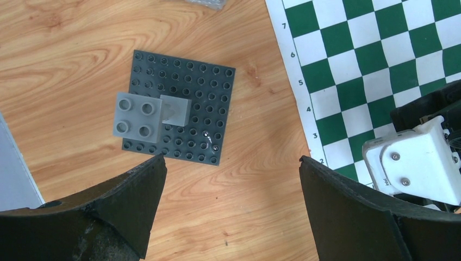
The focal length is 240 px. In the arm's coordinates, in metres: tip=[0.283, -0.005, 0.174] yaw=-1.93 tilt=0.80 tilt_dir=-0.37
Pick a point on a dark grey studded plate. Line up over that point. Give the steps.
Dark grey studded plate: at (168, 75)
Spot straight below the gripper: (231, 134)
Error right in the image ≈ -0.079 m
Error up in the image ≈ 0.074 m
Image right, in the arm's axes = (cos(yaw), sin(yaw)) = (cos(-1.93), sin(-1.93)) = (-0.352, -0.936)
Image up, in the arm's axes = (-sin(yaw), cos(yaw)) = (0.936, -0.352)
Move = error right × image right + error up × image up = -0.079 × (-0.352, -0.936) + 0.074 × (0.936, -0.352) = (0.097, 0.048) m
Goal = tip + move = (0.283, -0.005) + (0.097, 0.048) = (0.380, 0.043) m
Length of the move = √(0.097² + 0.048²) = 0.108 m
Already lined up (within 0.02 m)? 0.108 ≥ 0.02, so no
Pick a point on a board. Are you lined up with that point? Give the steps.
Board: at (370, 51)
Spot straight below the gripper: (231, 134)
Error right in the image ≈ 0.180 m
Error up in the image ≈ 0.112 m
Image right, in the arm's axes = (cos(yaw), sin(yaw)) = (cos(-1.93), sin(-1.93)) = (-0.352, -0.936)
Image up, in the arm's axes = (-sin(yaw), cos(yaw)) = (0.936, -0.352)
Move = error right × image right + error up × image up = 0.180 × (-0.352, -0.936) + 0.112 × (0.936, -0.352) = (0.041, -0.208) m
Goal = tip + move = (0.283, -0.005) + (0.041, -0.208) = (0.324, -0.213) m
Length of the move = √(0.041² + (-0.208)²) = 0.212 m
Lined up (within 0.02 m)? 0.212 ≥ 0.02, so no
